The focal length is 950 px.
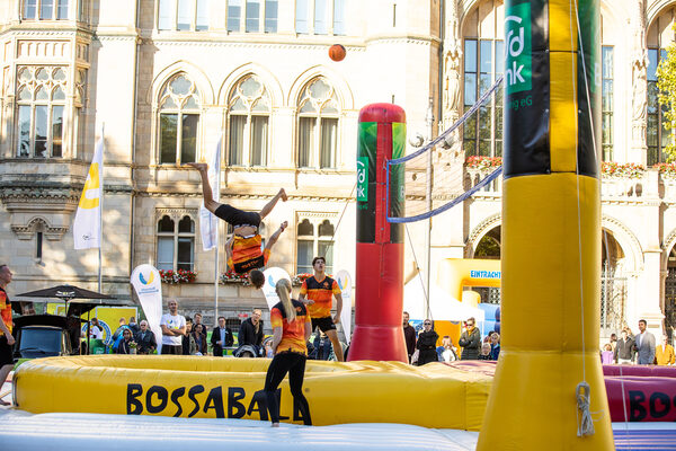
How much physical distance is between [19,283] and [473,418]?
70.8ft

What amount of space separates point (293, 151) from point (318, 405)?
1995 centimetres

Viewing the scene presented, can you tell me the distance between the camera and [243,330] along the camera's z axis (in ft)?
53.3

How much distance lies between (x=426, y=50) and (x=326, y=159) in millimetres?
4688

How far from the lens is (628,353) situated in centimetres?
2111

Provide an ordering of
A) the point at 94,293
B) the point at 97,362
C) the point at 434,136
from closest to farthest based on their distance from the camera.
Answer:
the point at 97,362
the point at 94,293
the point at 434,136

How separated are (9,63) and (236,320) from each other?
10.6m

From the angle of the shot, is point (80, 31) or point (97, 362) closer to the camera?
point (97, 362)

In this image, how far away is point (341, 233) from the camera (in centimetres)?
2970

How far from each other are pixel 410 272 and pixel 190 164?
18.6 metres

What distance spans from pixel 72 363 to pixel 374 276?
5483 mm

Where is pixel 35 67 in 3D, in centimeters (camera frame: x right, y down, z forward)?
(-932, -488, 2930)

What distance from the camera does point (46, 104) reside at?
29438mm

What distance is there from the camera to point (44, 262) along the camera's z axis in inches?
1152

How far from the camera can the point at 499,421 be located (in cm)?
776

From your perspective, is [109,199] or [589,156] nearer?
[589,156]

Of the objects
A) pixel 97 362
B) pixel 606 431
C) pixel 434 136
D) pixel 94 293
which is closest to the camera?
pixel 606 431

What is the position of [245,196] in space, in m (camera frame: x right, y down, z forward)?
(-2.91, -0.90, 29.75)

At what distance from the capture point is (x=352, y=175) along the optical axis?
3016cm

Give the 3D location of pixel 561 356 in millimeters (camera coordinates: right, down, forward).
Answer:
(1816, 1066, 7723)

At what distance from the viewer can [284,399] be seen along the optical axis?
35.6 ft

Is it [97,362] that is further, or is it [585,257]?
[97,362]

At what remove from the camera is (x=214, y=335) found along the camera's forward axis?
1908 centimetres
